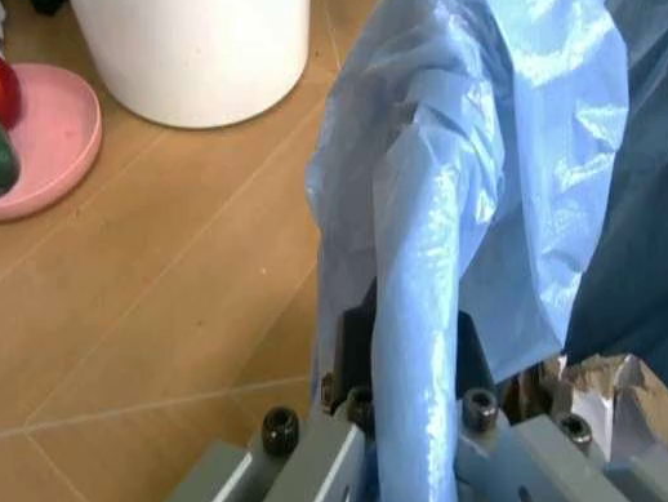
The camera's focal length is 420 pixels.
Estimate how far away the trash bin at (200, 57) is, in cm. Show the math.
Actual size ≈ 30.1 cm
Opposite edges: (93, 57), (306, 57)
Size in the image = 306 - 93 = 213 px
Distance = focal length × actual size / size in the image = 420 × 30.1 / 213 = 59.4 cm
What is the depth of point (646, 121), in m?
0.178
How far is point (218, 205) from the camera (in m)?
0.559
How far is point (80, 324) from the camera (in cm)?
46.5
